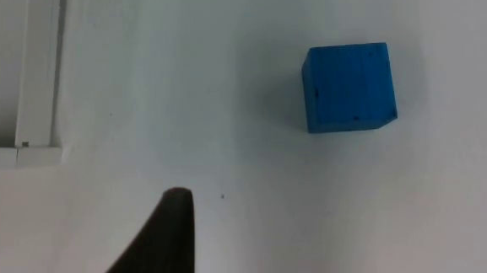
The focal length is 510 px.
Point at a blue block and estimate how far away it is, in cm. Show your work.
Pixel: (349, 93)
Edges: (304, 92), (392, 84)
Apparent size = √((392 − 304)² + (92 − 84)²) = 88 px
Real size ≈ 5.7 cm
Distance from the camera = focal length × real size / apparent size = 510 × 5.7 / 88 = 33.0 cm
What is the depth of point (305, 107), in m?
0.368
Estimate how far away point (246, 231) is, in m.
0.353
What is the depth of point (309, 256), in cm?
34.7
